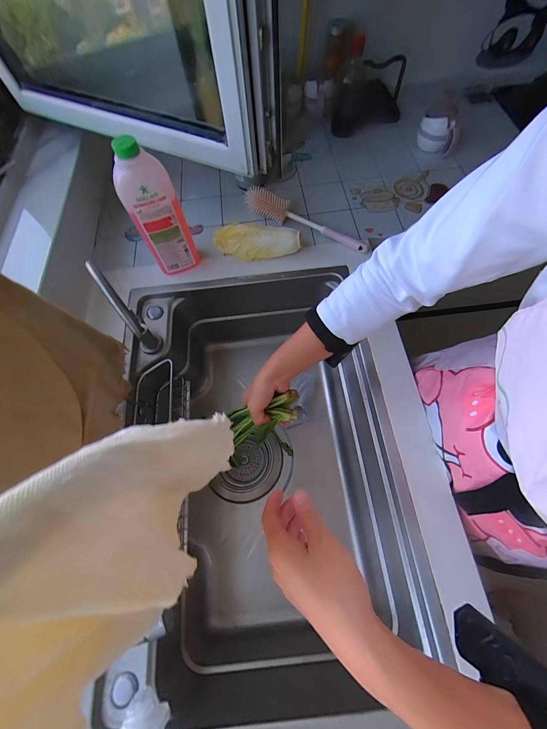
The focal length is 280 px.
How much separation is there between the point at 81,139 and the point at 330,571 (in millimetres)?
911

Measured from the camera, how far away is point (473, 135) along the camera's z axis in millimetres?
696

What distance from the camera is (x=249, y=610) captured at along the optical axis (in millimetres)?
537

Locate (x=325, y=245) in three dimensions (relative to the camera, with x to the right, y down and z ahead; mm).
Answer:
(114, -261, 623)

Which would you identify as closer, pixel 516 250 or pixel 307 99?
pixel 516 250

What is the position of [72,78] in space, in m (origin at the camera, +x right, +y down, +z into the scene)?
(-0.515, -0.732, 0.725)

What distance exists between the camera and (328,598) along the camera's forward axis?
207 millimetres

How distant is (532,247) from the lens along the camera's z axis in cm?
21.8

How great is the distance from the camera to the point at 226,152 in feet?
1.531

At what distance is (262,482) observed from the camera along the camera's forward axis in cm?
65.0

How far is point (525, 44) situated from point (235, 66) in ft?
3.328

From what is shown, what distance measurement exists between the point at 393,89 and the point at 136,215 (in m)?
0.937

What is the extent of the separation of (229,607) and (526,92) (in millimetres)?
1383

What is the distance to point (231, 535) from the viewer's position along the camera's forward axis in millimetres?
607

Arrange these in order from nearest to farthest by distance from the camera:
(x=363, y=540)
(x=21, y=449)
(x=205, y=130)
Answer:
(x=21, y=449) → (x=205, y=130) → (x=363, y=540)

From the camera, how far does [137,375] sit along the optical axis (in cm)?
51.9

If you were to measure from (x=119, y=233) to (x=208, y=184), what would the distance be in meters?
0.244

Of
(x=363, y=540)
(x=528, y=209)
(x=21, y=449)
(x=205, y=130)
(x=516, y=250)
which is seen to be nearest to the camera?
(x=528, y=209)

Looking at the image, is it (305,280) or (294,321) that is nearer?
(305,280)

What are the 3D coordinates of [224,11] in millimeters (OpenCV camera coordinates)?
(-57, -405, 325)

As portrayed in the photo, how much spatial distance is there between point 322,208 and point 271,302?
0.252 metres

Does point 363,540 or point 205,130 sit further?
point 363,540

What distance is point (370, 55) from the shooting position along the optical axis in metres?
0.672
